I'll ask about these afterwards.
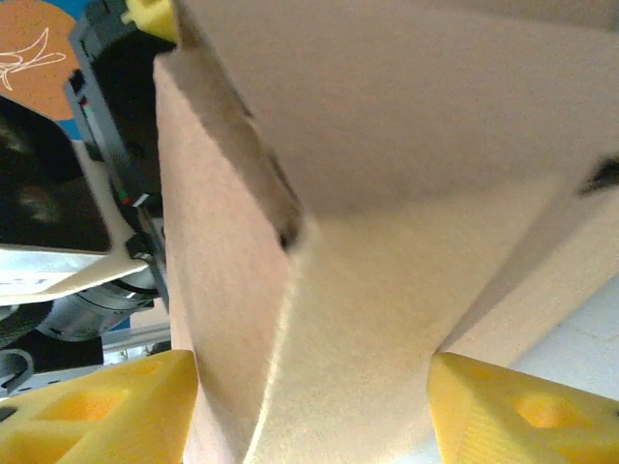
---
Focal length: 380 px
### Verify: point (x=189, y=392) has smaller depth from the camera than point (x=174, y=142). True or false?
False

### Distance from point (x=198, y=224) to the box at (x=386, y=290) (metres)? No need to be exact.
0.03

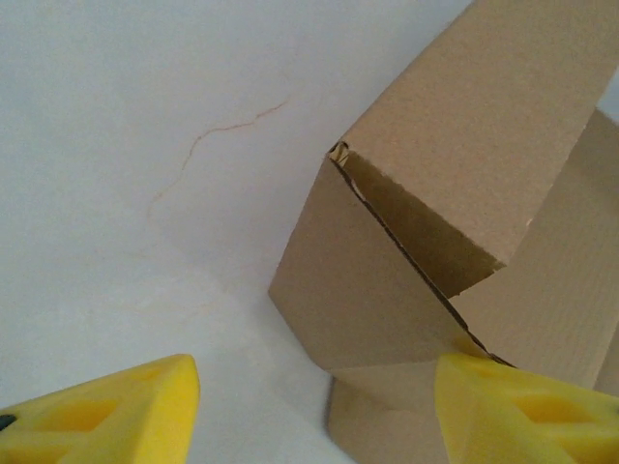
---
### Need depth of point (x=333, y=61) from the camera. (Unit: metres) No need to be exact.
0.30

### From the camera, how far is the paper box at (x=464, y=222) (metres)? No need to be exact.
0.09

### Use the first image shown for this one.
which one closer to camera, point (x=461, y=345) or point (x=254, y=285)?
point (x=254, y=285)

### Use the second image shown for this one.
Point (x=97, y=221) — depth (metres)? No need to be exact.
0.22

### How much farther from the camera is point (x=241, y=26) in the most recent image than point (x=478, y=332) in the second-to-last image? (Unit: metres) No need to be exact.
0.19

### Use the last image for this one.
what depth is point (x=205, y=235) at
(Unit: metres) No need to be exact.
0.23

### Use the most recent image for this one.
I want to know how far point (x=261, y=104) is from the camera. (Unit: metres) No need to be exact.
0.27

